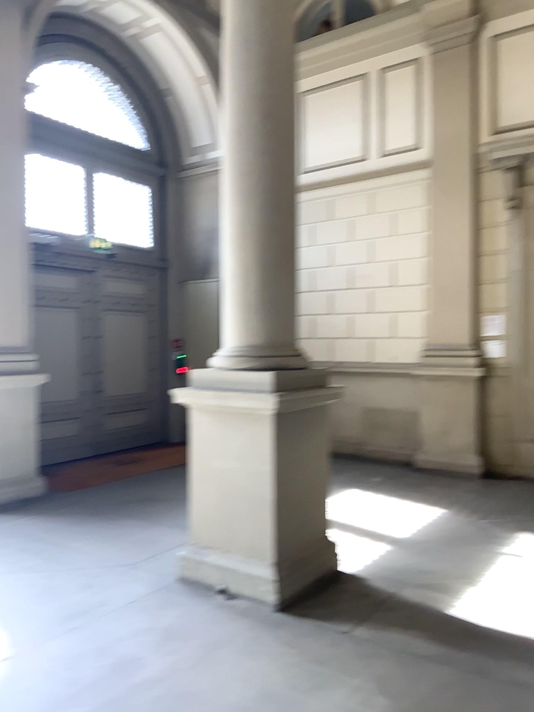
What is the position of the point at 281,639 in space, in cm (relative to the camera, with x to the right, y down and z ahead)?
(8, 158, 322)

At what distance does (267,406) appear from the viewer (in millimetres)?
3723

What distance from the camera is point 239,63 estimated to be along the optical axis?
157 inches

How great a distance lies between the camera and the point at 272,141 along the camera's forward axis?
154 inches

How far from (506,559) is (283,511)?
1.80 meters

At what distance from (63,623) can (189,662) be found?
0.89 m

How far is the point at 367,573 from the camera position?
13.5ft

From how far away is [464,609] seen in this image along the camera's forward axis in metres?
3.61

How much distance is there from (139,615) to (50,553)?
1.30 meters

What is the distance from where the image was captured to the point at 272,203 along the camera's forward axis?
392 cm

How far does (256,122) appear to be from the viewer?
3928 mm

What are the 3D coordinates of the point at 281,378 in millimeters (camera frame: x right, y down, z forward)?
(96, 192, 3787)

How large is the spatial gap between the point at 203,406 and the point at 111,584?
1333 millimetres

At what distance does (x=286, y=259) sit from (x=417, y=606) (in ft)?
7.68

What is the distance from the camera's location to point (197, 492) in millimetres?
4070

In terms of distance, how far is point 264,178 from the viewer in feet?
12.8

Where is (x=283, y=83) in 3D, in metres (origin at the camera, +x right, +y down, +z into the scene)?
(0.12, -1.76, 3.94)

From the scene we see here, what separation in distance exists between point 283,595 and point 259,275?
203 cm
